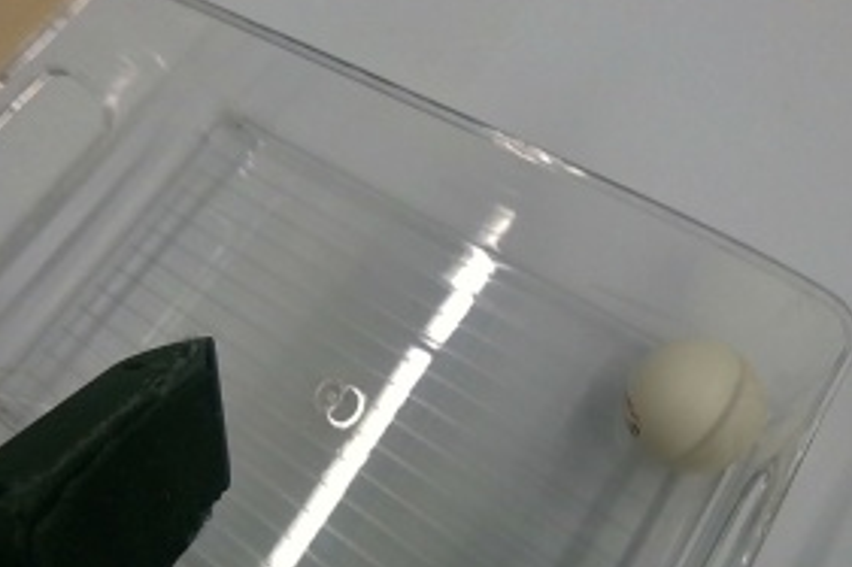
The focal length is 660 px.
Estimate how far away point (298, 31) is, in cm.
31.0
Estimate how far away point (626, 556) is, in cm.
21.0
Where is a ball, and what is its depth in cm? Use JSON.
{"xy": [692, 404], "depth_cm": 18.1}
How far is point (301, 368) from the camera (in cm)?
24.8
